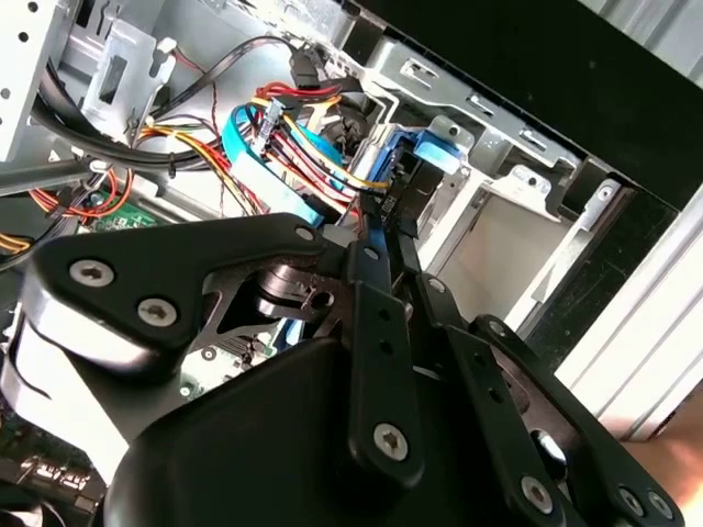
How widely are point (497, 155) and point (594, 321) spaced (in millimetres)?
73

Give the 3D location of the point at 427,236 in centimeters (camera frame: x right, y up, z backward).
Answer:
(3.1, 1.0, -17.6)

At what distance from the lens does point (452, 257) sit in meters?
0.328

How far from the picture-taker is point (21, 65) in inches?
5.70

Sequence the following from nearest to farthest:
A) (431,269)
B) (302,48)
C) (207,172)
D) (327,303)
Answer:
(327,303), (302,48), (207,172), (431,269)

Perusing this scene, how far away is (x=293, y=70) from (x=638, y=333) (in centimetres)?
34.2

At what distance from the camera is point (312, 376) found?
7.8cm

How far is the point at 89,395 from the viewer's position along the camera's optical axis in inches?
2.57

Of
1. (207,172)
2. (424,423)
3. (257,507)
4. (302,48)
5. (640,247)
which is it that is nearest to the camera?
(257,507)

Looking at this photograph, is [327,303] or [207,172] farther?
[207,172]

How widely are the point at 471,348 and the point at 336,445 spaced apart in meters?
0.044

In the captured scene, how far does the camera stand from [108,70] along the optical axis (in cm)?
23.9

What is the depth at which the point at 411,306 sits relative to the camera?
120mm

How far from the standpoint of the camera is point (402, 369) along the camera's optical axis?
8.0cm

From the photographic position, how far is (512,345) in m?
0.114

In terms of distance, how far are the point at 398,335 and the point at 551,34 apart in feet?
0.366

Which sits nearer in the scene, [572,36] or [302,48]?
[572,36]

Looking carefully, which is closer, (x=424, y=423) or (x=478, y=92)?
(x=424, y=423)

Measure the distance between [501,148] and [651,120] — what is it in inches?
1.90

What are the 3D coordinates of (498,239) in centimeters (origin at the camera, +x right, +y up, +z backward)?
(8.7, 1.3, -25.5)

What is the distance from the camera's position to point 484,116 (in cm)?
14.7

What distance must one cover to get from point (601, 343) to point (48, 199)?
42.3cm

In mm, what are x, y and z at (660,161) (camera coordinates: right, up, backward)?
(106, 34, -147)
